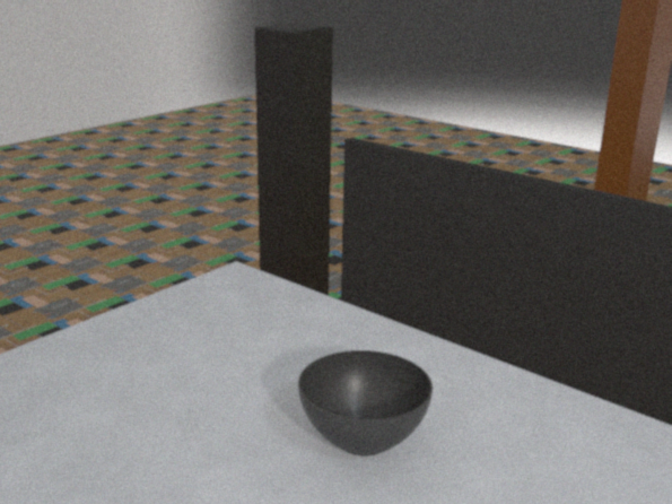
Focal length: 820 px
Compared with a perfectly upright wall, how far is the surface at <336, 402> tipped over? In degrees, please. 39 deg
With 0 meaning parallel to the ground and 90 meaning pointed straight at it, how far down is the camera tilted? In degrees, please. 22 deg
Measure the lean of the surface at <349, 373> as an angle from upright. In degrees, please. 21 deg
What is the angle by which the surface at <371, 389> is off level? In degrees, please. 57 deg
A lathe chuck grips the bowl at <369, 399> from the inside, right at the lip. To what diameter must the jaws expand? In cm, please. 12.8 centimeters
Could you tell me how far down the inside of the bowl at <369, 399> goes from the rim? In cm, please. 6.2 centimeters
